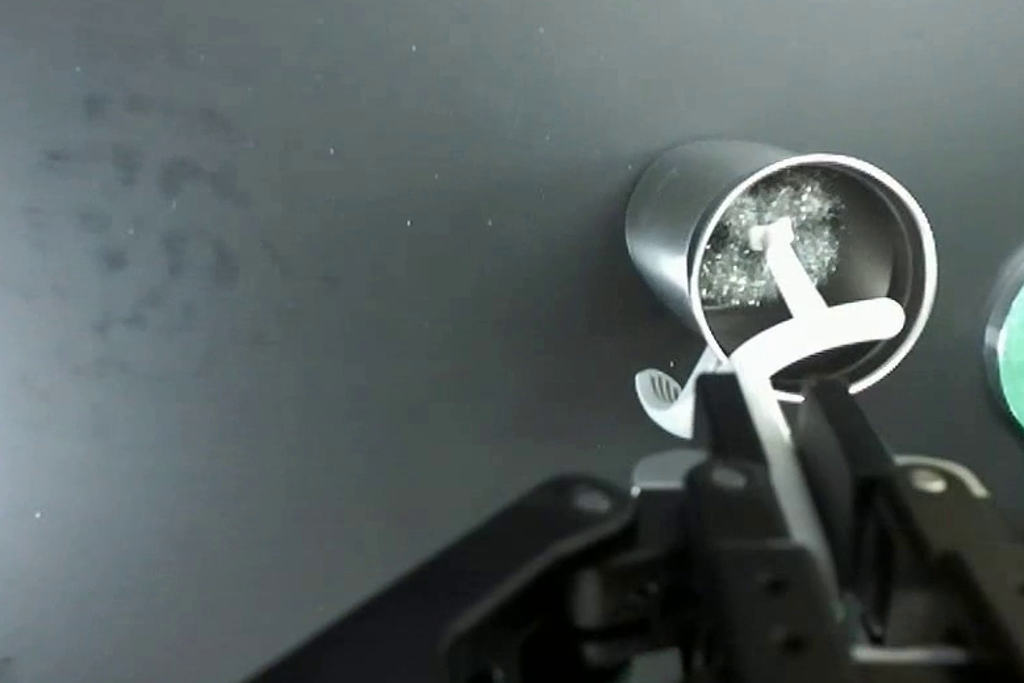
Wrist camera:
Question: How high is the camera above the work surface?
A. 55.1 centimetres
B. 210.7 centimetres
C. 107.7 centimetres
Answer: A. 55.1 centimetres

